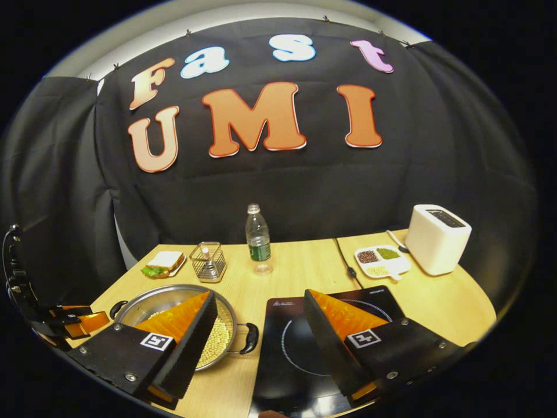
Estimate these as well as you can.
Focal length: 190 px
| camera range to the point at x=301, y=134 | 23.9 in |
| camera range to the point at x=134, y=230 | 28.1 in |
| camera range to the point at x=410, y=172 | 24.7 in |
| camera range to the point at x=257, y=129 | 23.8 in |
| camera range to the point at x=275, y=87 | 21.8 in |
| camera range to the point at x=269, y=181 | 26.0 in |
